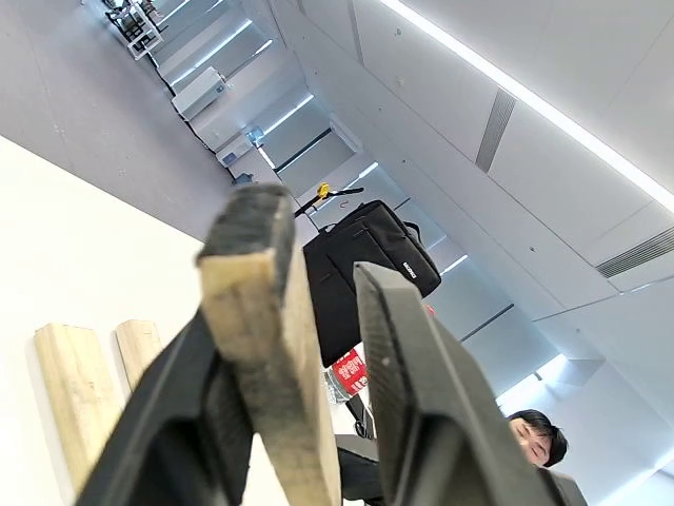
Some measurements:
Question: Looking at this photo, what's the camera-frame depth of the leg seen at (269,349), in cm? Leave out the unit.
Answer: 6.0

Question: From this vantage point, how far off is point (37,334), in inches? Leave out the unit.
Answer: 8.6

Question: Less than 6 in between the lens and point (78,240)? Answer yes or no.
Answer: no

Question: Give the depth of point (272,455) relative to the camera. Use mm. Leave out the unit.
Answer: 74

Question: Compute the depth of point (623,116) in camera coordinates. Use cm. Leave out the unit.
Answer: 175.9

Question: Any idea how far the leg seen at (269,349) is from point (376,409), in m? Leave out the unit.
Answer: 0.030

